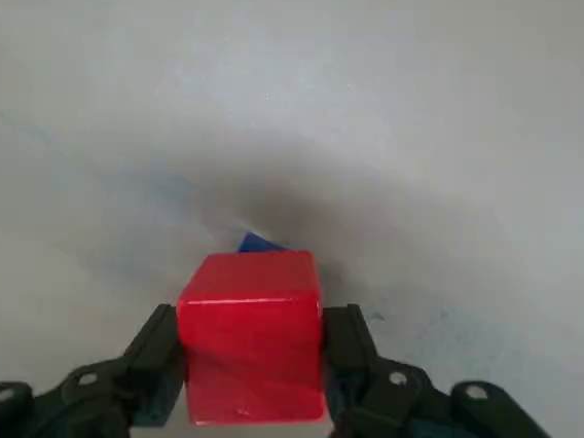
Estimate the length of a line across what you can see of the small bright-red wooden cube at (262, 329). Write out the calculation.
Physical size ~ 4.3 cm
Edge pixels: (178, 332), (321, 327)
Size in pixels = sqrt((321 - 178)**2 + (332 - 327)**2) = 143 px
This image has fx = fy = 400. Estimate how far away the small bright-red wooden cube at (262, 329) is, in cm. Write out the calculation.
Distance from the camera = focal length * physical size / size in pixels = 400 * 4.3 / 143 = 12.0 cm
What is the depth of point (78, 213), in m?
0.236
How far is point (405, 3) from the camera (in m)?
0.218
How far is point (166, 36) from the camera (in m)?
0.222
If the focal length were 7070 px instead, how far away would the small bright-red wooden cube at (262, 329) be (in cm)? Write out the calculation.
Distance from the camera = focal length * physical size / size in pixels = 7070 * 4.3 / 143 = 212.6 cm
